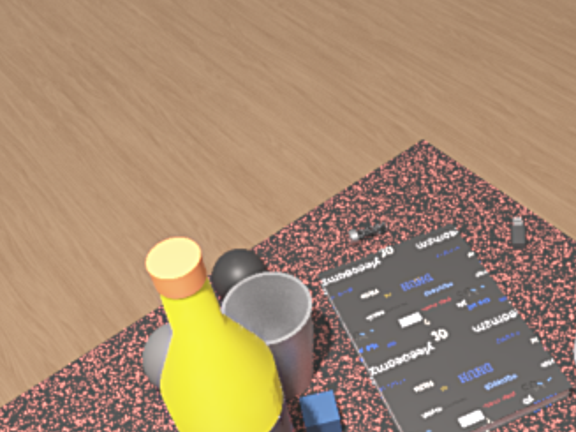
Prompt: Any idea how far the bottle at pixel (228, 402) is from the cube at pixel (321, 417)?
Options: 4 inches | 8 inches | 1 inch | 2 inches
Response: 8 inches

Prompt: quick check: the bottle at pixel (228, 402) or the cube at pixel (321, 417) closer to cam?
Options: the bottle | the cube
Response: the bottle

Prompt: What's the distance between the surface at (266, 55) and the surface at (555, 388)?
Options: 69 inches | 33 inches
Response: 69 inches

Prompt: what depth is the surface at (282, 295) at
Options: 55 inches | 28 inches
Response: 28 inches

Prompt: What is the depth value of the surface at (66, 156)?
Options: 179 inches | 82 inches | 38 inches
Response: 82 inches

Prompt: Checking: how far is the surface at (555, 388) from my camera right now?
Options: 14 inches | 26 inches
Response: 26 inches

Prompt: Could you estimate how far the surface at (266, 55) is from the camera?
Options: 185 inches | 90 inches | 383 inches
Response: 90 inches

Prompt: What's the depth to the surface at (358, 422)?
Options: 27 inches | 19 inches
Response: 27 inches

